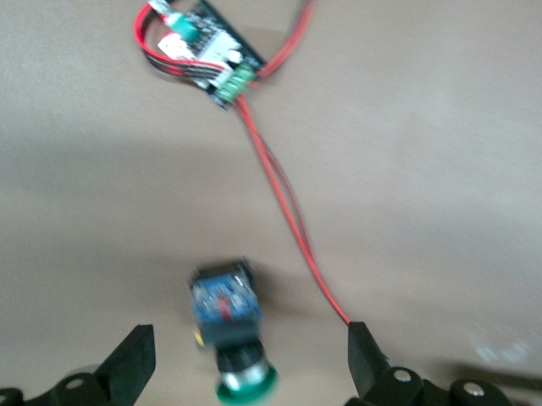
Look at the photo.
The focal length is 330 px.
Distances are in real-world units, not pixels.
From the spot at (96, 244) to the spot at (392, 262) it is 0.19 m.
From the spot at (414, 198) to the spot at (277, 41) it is 0.12 m.
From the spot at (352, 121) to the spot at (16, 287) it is 0.23 m.
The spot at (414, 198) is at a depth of 0.20 m.
